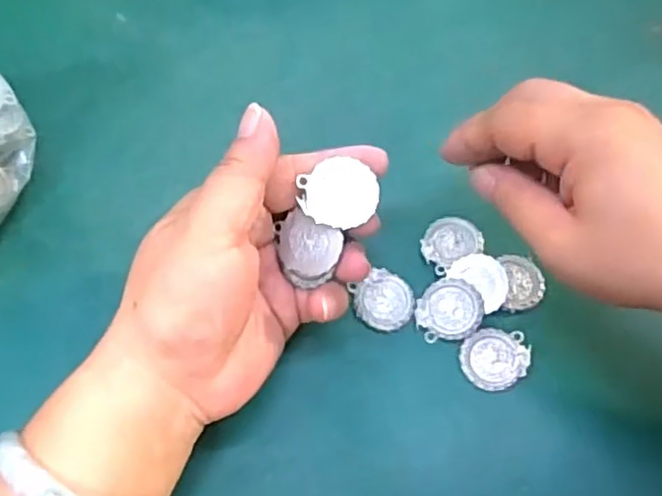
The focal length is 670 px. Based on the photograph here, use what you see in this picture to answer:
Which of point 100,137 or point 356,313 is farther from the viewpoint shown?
point 100,137

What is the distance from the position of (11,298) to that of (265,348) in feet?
0.443

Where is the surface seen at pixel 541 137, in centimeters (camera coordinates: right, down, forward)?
(7.8, -4.1, 24.9)

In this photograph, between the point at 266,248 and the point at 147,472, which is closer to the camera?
the point at 147,472

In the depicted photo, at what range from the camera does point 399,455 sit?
0.289m

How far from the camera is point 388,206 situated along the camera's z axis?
0.334 m

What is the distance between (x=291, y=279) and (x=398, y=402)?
7.4 cm

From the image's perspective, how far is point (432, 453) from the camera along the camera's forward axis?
0.289 metres

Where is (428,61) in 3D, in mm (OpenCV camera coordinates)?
(54, -104, 373)

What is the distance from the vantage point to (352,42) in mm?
379

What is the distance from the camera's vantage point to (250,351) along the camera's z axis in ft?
0.848

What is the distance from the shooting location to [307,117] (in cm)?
35.7

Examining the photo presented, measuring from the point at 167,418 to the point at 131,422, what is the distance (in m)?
0.013

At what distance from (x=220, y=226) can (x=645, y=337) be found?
0.210 m

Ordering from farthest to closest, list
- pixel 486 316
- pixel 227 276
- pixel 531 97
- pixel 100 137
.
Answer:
pixel 100 137
pixel 486 316
pixel 531 97
pixel 227 276

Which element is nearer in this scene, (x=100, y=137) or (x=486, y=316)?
(x=486, y=316)

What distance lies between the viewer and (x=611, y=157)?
0.749 feet

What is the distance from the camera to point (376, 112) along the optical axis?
0.359 metres

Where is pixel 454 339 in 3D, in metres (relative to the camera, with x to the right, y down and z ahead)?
(0.057, 0.042, 0.306)

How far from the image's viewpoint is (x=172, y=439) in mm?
240

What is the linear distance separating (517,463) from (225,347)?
0.457ft

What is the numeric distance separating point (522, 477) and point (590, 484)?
0.028 m

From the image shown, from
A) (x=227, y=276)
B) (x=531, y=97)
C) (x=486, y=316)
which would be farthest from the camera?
(x=486, y=316)
